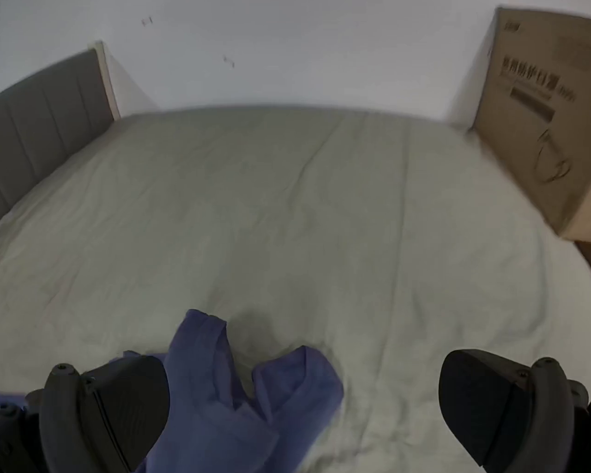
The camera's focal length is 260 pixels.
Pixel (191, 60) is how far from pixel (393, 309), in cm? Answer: 101.9 centimeters
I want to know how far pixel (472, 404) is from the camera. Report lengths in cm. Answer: 6.2 centimeters
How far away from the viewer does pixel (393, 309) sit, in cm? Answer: 30.0 centimeters
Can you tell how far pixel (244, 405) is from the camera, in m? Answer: 0.203 meters
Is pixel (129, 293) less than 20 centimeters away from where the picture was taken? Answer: no
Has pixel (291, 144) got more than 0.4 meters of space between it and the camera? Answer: yes
